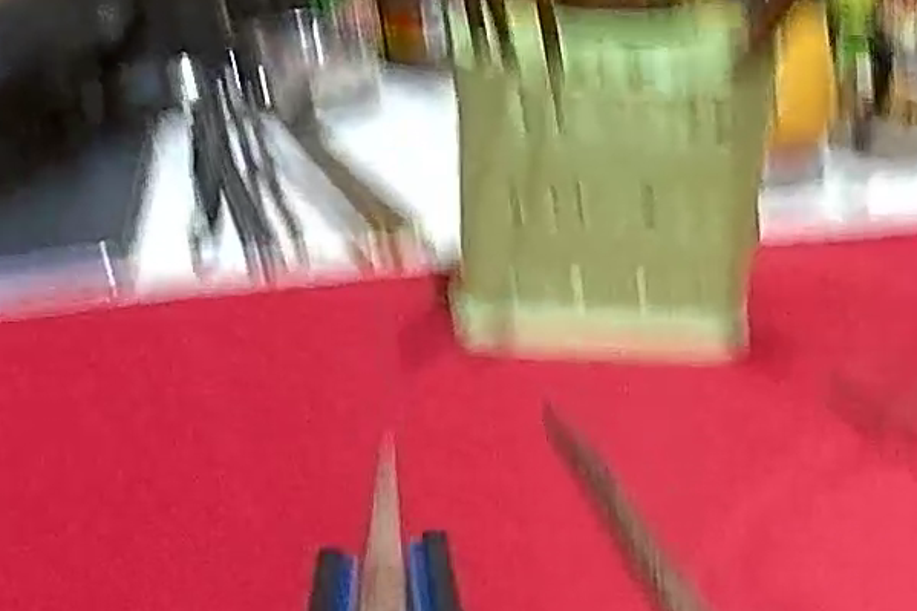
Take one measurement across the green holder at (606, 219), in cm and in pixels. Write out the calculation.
Actual span ≈ 12.9 cm
Edge pixels: (459, 176), (758, 183)
Apparent span = √((758 - 459)² + (183 - 176)²) = 299 px
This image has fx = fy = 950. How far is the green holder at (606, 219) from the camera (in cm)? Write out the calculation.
Distance = focal length · actual span / apparent span = 950 · 12.9 / 299 = 41.0 cm
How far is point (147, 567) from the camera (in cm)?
30.9
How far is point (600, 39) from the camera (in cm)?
42.9
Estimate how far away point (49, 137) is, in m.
0.66
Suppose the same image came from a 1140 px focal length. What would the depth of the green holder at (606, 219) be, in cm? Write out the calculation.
Distance = focal length · actual span / apparent span = 1140 · 12.9 / 299 = 49.2 cm
